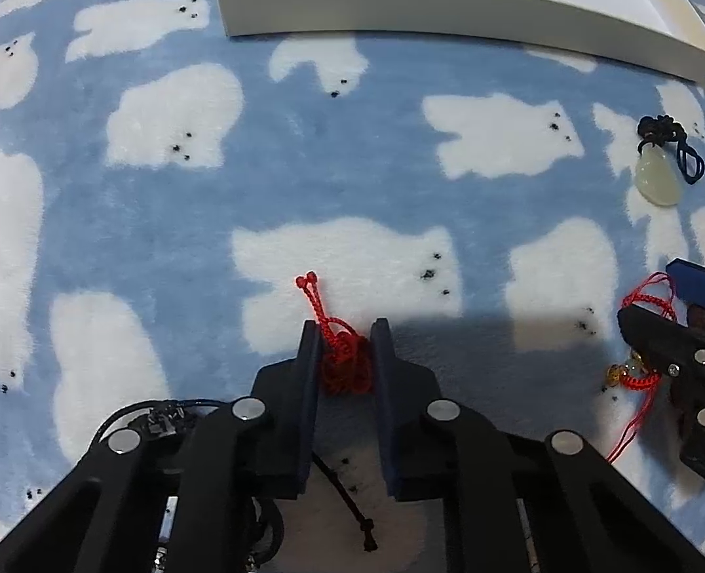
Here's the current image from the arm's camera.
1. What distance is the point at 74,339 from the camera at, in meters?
0.117 m
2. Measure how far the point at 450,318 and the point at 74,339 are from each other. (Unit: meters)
0.132 m
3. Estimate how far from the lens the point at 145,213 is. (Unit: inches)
5.1 in
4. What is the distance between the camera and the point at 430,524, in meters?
0.121 m
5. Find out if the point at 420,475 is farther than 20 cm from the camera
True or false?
False
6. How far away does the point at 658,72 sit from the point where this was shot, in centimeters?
18.4 cm
